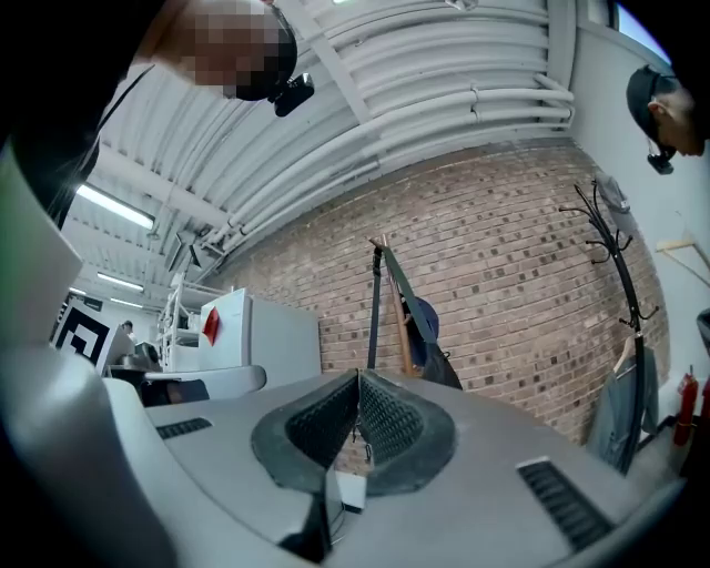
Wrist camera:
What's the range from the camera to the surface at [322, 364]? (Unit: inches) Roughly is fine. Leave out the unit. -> 41
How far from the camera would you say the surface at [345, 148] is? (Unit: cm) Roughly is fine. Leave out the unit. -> 121
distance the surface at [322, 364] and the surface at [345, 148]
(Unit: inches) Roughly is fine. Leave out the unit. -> 68
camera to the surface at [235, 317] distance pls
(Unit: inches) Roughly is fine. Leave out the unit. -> 23
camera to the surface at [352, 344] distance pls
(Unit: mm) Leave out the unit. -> 990
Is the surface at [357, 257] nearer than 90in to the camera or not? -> Yes
